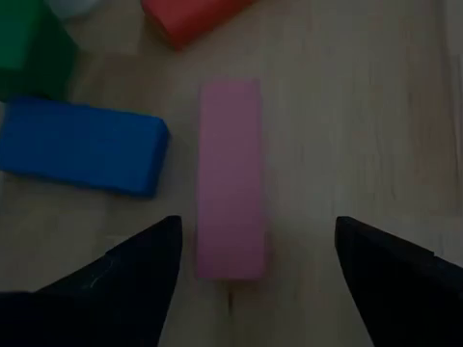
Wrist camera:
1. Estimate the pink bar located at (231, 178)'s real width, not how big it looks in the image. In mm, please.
approx. 23 mm
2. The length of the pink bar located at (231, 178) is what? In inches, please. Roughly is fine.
approx. 3 in
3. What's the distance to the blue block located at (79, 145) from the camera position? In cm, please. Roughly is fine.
approx. 11 cm
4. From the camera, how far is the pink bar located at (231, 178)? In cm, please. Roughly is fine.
approx. 11 cm
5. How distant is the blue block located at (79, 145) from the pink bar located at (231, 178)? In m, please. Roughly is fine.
approx. 0.06 m
